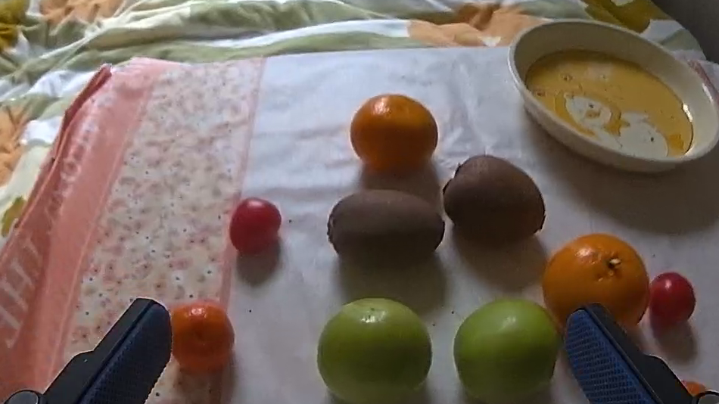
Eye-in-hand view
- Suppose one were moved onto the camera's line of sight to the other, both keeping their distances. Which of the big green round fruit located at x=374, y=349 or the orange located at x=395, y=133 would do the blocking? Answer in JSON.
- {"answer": "the big green round fruit"}
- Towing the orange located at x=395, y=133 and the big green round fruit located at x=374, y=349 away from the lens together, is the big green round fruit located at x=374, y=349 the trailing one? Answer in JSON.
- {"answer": "yes"}
